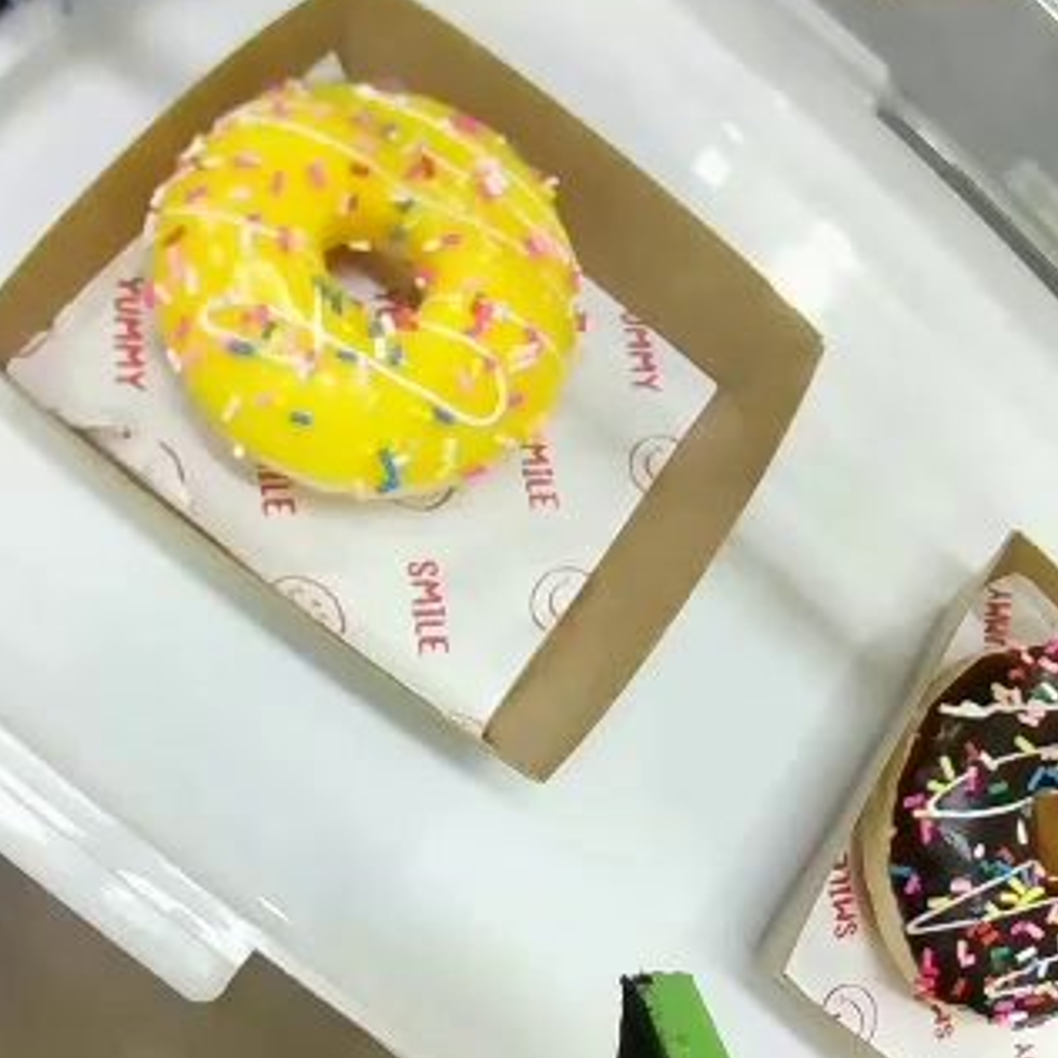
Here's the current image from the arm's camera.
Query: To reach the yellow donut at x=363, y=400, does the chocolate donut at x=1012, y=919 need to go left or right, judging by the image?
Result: left
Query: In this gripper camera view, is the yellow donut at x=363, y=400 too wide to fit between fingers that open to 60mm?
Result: yes
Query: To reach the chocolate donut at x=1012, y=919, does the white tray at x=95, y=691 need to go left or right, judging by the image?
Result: right
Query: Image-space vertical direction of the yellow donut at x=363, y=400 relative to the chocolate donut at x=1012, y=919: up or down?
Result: up
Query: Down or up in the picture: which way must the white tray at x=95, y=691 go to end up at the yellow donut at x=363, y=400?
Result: up
